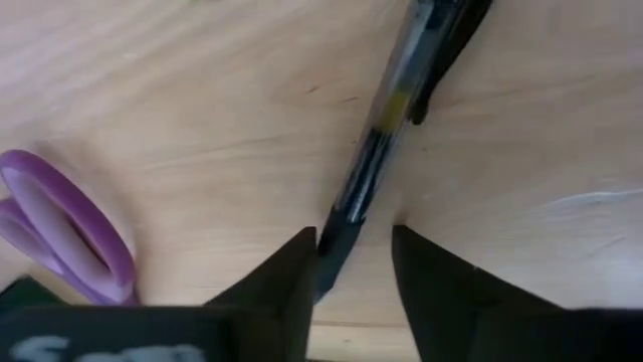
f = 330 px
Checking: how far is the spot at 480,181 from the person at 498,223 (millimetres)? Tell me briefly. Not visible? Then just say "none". none
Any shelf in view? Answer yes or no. No.
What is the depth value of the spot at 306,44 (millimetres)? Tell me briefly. That's 77 mm.
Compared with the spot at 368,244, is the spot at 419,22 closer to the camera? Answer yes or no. Yes.
